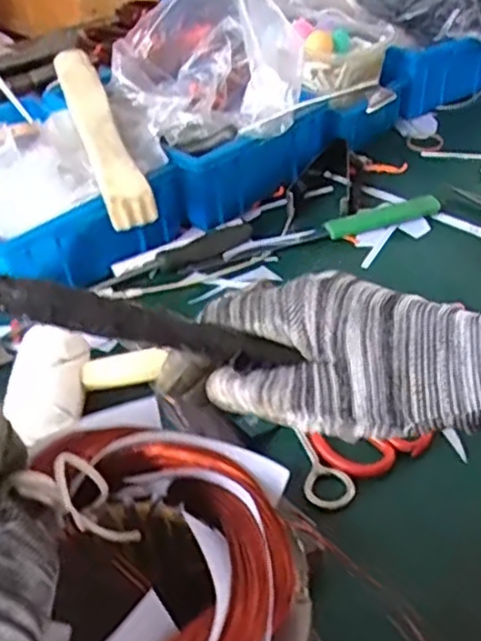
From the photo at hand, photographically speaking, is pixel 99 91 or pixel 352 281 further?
pixel 99 91

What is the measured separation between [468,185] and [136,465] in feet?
1.895

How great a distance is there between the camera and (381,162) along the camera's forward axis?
0.813 metres

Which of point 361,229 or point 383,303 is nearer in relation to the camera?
point 383,303

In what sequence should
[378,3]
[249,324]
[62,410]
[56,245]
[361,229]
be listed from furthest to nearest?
[378,3]
[361,229]
[56,245]
[62,410]
[249,324]

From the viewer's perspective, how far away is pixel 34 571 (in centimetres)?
23.0

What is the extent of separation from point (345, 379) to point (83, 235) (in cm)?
44.2

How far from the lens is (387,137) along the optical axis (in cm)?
84.5

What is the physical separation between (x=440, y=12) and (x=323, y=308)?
728 millimetres

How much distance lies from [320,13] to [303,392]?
2.434 ft

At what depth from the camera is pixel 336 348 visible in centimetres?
27.4

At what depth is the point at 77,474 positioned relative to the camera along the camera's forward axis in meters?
0.293

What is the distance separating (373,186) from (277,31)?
0.625 ft

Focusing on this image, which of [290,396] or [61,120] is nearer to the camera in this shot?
[290,396]

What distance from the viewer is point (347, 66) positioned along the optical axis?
2.600 feet

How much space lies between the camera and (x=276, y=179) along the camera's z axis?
0.779 metres

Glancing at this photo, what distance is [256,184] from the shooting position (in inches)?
30.13

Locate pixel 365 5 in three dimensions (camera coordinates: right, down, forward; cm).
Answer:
(15.5, -39.1, 88.8)

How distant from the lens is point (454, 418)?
0.855 feet

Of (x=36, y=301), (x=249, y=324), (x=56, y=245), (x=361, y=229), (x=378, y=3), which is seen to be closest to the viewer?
(x=36, y=301)

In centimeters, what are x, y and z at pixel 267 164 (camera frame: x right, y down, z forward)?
(2.9, -16.3, 75.5)

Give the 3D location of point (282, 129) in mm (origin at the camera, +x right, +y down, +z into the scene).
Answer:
(42, -189, 714)

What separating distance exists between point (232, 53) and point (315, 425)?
2.043 feet
